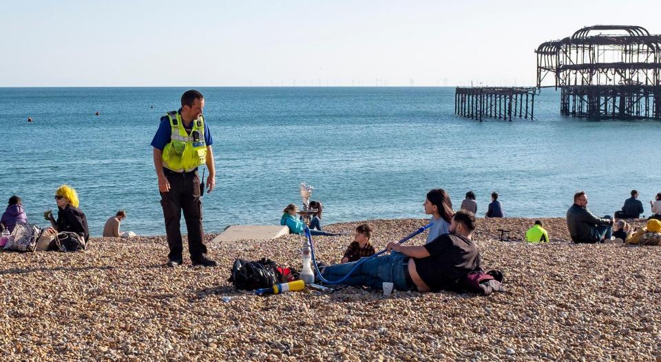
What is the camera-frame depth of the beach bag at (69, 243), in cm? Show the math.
Edge pixels: (49, 243), (85, 246)
True size across the line of sight ≈ 43.5 cm
Apparent size = √((85 - 49)² + (246 - 243)²) = 36 px
Focal length ≈ 790 px
Distance = focal length · true size / apparent size = 790 · 43.5 / 36 = 954.6 cm
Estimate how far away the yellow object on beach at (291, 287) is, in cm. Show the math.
Edge pixels: (272, 290), (305, 284)
True size across the line of sight ≈ 30.8 cm
Apparent size = √((305 - 272)² + (290 - 284)²) = 34 px
Distance = focal length · true size / apparent size = 790 · 30.8 / 34 = 715.6 cm
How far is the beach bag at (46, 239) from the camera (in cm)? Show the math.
Edge pixels: (51, 227), (40, 251)
True size across the line of sight ≈ 31.7 cm
Apparent size = √((51 - 40)² + (251 - 227)²) = 26 px
Distance = focal length · true size / apparent size = 790 · 31.7 / 26 = 963.2 cm
